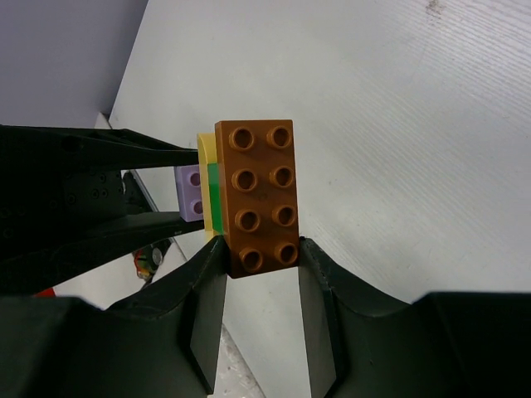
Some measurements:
object width the orange-brown brick located at [255, 148]: 3cm
the orange-brown brick located at [255, 148] measured length: 6cm
